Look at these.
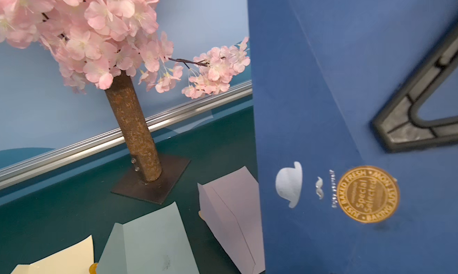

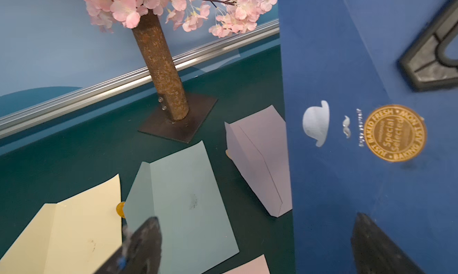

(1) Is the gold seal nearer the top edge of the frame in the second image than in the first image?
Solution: Yes
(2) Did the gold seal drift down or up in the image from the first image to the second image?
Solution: Up
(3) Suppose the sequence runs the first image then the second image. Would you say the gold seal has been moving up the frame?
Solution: Yes
